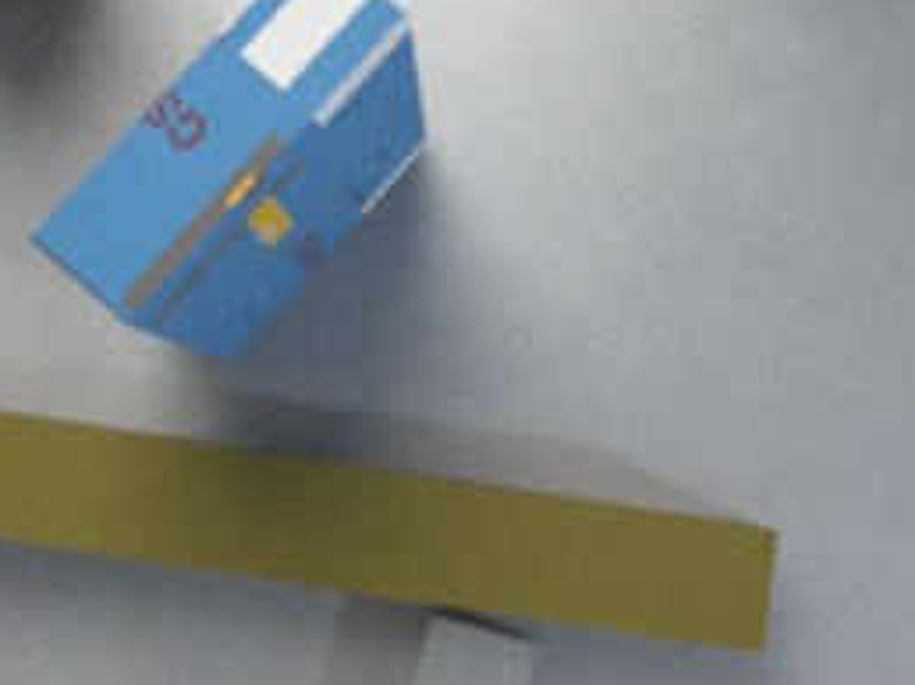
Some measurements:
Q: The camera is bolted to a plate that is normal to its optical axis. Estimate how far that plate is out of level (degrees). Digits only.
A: 4
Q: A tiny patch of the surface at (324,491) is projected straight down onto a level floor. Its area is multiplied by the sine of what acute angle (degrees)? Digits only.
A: 90
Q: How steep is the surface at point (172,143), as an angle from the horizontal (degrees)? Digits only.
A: 0
